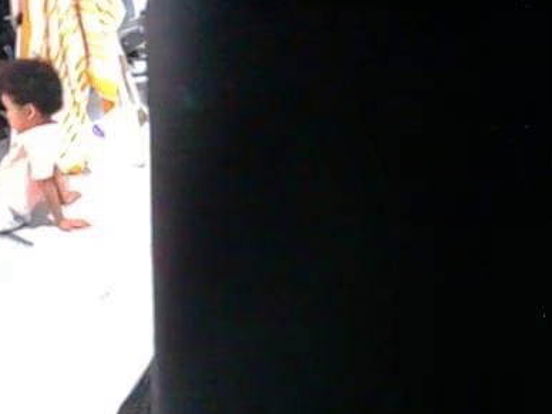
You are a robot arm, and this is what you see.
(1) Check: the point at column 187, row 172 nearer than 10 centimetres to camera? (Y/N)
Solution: Y
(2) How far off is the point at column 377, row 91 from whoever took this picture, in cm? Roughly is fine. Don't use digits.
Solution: five centimetres
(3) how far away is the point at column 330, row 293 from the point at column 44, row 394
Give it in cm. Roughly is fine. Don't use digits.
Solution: one hundred twenty-two centimetres
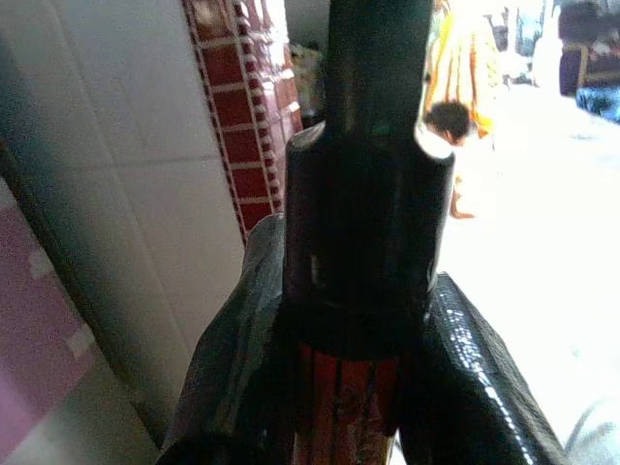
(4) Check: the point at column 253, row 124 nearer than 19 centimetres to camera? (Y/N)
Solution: N
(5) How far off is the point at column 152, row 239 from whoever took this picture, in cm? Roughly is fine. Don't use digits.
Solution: fifty-nine centimetres
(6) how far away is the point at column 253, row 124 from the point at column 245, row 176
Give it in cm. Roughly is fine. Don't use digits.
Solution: seven centimetres
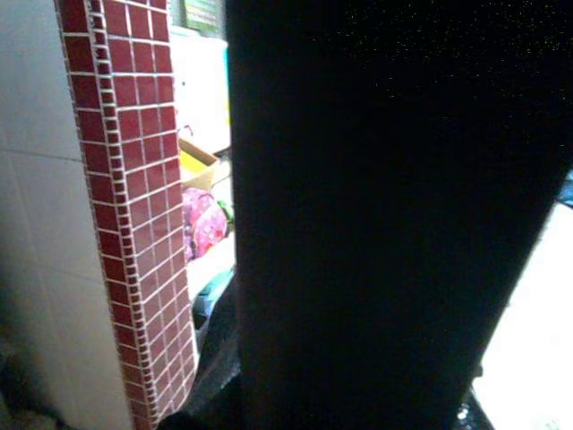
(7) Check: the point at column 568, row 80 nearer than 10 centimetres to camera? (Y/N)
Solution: Y
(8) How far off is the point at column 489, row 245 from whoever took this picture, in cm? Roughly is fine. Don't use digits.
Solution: five centimetres
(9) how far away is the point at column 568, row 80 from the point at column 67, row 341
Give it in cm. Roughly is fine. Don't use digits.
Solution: ninety-one centimetres
